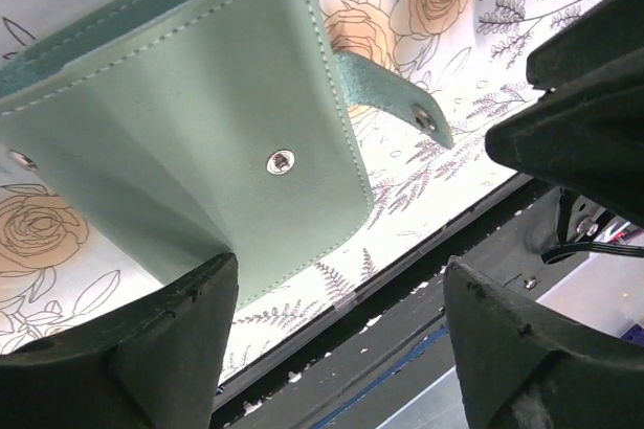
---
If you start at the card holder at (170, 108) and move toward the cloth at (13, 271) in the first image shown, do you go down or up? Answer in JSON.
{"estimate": "down"}
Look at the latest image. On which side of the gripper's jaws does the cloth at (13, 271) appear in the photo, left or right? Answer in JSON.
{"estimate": "left"}
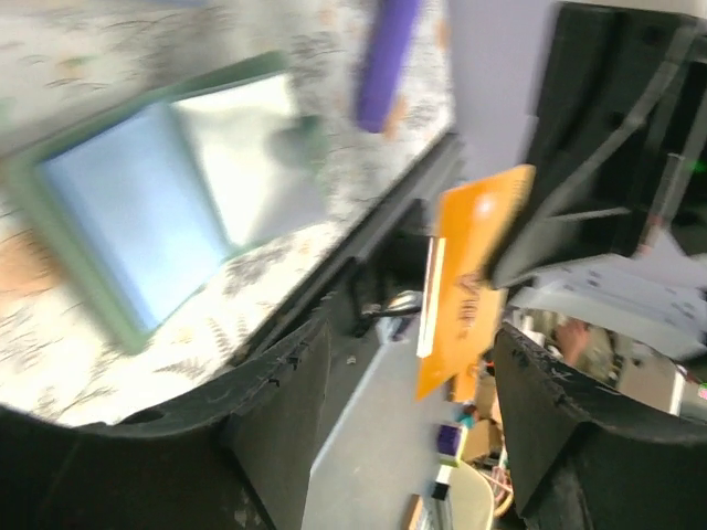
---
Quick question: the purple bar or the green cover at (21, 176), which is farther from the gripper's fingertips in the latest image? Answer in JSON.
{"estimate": "purple bar"}
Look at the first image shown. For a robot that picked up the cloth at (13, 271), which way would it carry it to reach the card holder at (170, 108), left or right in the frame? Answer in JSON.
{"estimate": "right"}
